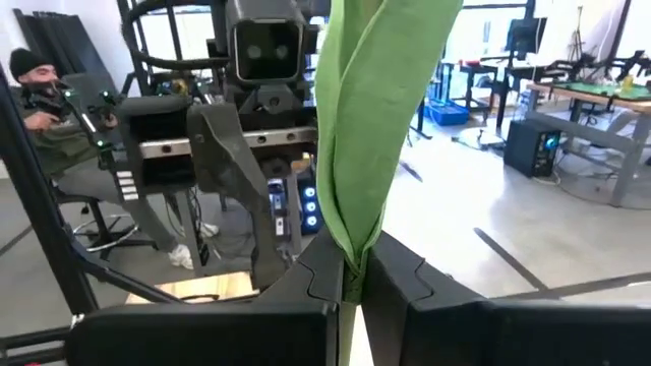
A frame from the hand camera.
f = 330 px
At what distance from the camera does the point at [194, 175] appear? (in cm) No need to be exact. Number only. 21
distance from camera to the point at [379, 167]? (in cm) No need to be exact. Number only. 8
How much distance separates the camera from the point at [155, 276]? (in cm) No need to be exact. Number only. 209
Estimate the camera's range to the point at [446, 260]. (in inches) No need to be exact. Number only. 88
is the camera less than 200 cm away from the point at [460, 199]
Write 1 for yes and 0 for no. 0
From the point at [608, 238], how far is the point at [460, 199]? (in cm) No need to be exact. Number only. 106
